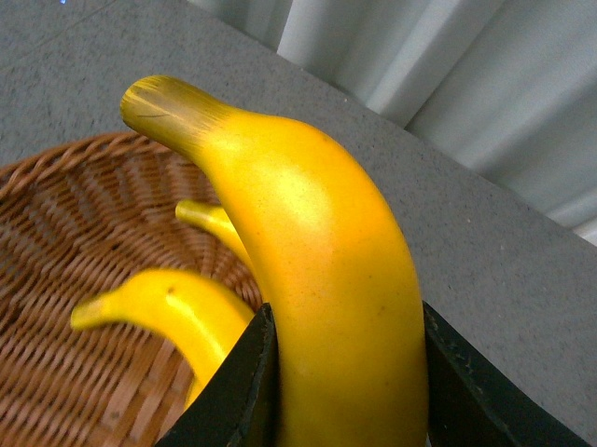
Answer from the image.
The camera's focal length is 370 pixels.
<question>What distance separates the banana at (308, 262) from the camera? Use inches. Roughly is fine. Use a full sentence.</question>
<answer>The camera sees the banana at (308, 262) at a depth of 3 inches.</answer>
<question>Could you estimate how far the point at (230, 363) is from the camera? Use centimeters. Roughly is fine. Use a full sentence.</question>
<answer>The camera is separated from the point at (230, 363) by 7 centimeters.</answer>
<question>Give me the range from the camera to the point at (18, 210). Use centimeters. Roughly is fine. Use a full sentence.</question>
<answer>Looking through the camera, the point at (18, 210) is about 20 centimeters away.</answer>
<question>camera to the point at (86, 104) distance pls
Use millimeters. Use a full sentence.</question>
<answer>The depth of the point at (86, 104) is 302 millimeters.</answer>
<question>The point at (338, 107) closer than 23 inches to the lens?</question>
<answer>yes</answer>
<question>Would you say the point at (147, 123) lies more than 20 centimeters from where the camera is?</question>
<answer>no</answer>
